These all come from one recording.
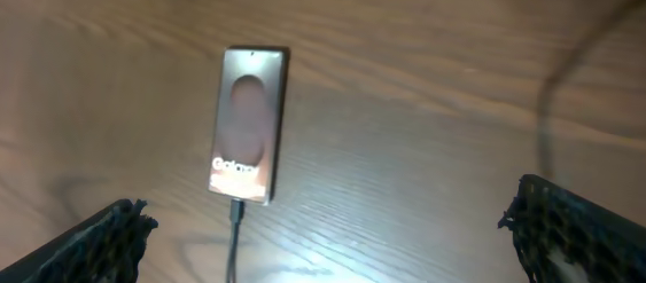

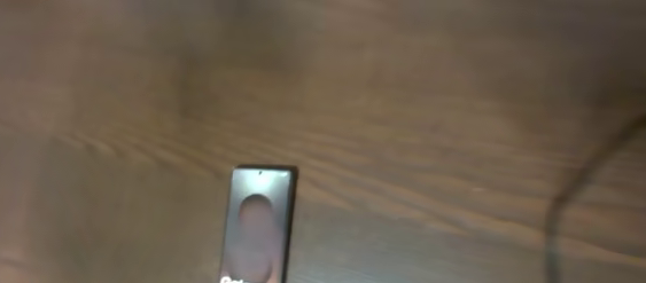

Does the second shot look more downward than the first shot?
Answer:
no
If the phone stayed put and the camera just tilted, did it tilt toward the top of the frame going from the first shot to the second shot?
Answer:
yes
